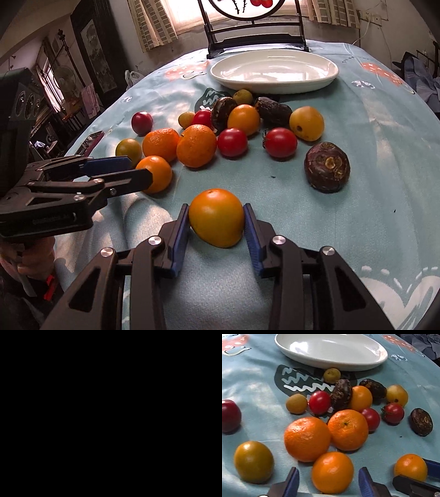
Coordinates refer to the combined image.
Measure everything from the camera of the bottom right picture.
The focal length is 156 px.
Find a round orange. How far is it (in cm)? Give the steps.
Pixel: (332, 473)
Endpoints: (311, 472), (354, 472)
Apparent size = 354 - 311 = 43 px
True size ≈ 3.7 cm
Distance = focal length × true size / apparent size = 156 × 3.7 / 43 = 13.4 cm
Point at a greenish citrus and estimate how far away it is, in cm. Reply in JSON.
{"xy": [254, 461], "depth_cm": 11.9}
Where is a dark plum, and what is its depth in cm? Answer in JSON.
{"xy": [226, 415], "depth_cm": 14.9}
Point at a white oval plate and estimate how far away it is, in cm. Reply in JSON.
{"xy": [328, 344], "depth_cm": 34.7}
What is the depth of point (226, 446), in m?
0.153
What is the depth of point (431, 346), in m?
0.854
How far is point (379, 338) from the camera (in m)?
0.446
